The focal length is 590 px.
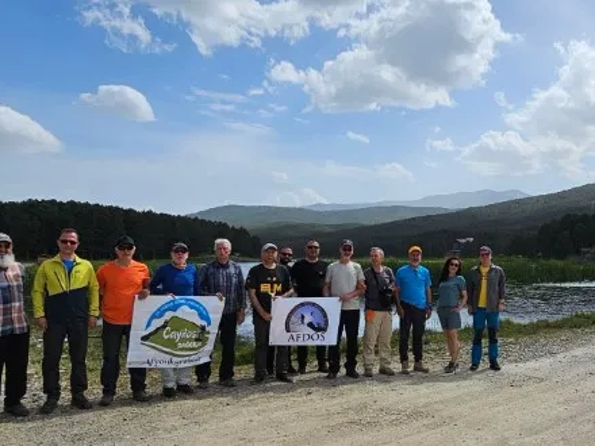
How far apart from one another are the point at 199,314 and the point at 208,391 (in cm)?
122

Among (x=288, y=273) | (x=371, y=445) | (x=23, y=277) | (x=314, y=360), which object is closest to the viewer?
(x=371, y=445)

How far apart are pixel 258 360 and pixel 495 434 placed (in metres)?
4.08

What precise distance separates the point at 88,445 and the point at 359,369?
572cm

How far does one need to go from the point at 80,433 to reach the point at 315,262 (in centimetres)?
484

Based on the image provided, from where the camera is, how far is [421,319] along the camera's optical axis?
1068cm

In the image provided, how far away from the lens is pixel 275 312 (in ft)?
32.1

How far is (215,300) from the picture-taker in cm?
920

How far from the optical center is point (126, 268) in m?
8.36

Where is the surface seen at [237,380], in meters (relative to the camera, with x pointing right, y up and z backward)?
(-1.04, -2.71, -10.16)

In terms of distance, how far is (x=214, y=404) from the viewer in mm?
8240

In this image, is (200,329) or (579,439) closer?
(579,439)

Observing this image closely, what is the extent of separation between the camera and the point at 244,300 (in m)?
9.68

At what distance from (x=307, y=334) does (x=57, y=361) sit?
4.01m

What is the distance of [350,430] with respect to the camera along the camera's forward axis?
7.09 metres

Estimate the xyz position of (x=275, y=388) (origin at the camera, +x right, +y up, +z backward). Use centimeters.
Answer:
(-35, -260, -930)

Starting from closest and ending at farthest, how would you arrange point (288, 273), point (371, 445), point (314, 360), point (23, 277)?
point (371, 445), point (23, 277), point (288, 273), point (314, 360)

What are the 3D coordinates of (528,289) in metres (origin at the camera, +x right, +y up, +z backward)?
(17.63, -5.14, -46.51)

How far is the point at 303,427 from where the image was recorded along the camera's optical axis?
7.16m

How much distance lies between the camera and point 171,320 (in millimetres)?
8860

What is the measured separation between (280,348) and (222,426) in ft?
9.36

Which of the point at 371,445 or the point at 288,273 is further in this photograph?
the point at 288,273

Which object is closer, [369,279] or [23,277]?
[23,277]
